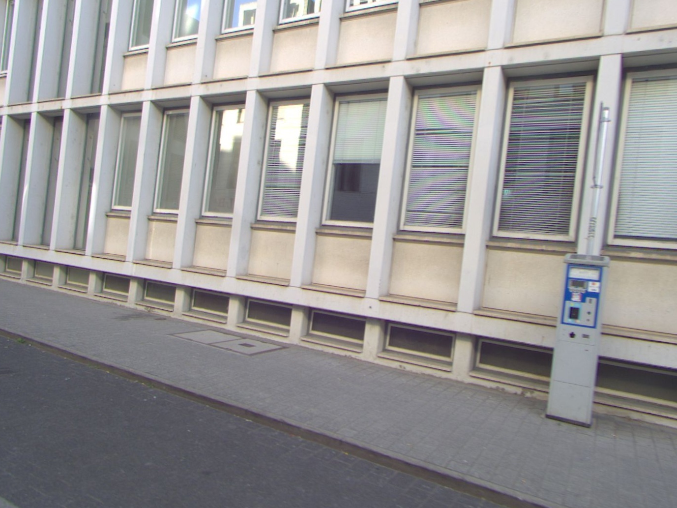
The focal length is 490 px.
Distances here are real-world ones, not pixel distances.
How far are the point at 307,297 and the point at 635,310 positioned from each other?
4.21m

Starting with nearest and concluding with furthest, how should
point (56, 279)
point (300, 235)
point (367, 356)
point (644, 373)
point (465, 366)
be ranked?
point (644, 373) < point (465, 366) < point (367, 356) < point (300, 235) < point (56, 279)

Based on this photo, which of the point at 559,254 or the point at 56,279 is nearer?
the point at 559,254

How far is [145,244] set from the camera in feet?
31.1

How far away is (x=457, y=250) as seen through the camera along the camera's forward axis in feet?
21.2

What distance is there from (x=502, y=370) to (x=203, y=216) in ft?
18.7

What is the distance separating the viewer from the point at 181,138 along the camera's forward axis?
31.0ft

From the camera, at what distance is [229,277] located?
8.05 metres

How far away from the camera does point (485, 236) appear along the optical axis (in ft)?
20.3

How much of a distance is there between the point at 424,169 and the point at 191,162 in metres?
4.27

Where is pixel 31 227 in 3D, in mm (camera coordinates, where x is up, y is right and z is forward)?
(599, -7193, 11326)

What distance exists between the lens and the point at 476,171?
619 centimetres

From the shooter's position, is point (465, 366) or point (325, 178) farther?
point (325, 178)

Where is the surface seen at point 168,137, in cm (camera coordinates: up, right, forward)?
(220, -336, 968)

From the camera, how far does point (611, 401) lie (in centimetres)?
546

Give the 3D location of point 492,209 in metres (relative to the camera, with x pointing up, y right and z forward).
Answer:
(0.55, 1.98, 6.30)

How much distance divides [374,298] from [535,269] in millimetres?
2105

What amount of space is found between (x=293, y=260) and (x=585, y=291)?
4063 mm

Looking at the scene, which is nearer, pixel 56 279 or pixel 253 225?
pixel 253 225

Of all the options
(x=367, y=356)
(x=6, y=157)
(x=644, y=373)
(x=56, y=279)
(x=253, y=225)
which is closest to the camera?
(x=644, y=373)

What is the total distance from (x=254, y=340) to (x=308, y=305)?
3.70 feet

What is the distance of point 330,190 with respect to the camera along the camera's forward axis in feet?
25.0

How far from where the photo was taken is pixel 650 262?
17.8 feet
